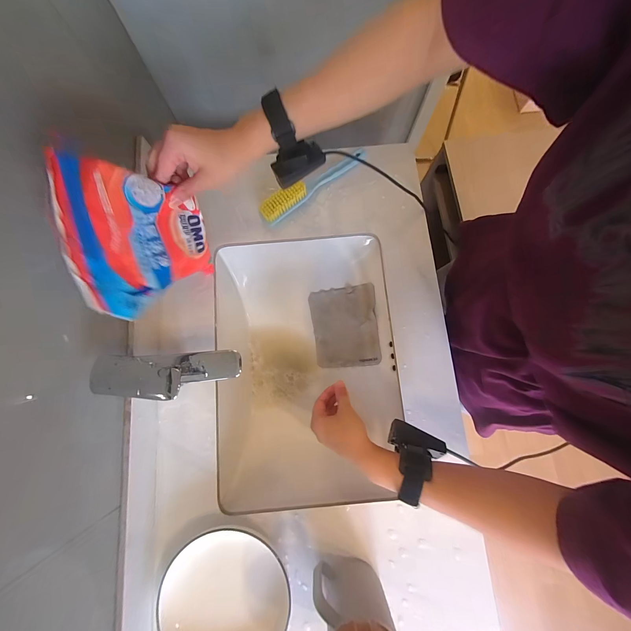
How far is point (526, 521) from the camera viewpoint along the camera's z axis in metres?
0.254

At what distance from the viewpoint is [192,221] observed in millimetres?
399

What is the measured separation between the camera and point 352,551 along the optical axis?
1.308ft

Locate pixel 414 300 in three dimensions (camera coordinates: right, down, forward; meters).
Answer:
(0.170, -0.026, 0.471)

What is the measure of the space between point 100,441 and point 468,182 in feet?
4.286

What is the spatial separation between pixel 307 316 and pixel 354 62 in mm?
416

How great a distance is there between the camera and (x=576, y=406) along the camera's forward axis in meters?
0.242

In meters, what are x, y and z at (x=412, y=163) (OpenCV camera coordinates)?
(0.185, -0.289, 0.517)

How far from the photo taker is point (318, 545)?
0.401 m

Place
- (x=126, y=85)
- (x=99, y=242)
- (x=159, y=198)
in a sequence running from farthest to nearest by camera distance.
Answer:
(x=126, y=85) > (x=159, y=198) > (x=99, y=242)

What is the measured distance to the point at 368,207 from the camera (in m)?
0.508

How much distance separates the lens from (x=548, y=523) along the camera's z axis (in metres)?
0.248

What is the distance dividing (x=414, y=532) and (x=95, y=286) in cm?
52.8

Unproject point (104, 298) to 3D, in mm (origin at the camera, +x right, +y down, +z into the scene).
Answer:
(-228, -18, 294)

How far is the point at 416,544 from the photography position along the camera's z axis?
399mm

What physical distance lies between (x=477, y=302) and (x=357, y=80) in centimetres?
31.5

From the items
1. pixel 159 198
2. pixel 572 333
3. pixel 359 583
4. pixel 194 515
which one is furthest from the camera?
pixel 194 515

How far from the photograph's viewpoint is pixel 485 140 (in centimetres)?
92.7

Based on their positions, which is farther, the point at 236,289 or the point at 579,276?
the point at 236,289

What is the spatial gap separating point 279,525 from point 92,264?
0.428m

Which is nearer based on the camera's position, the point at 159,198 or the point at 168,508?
the point at 159,198

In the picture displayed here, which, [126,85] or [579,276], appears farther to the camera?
[126,85]

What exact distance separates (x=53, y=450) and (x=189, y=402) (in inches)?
12.01
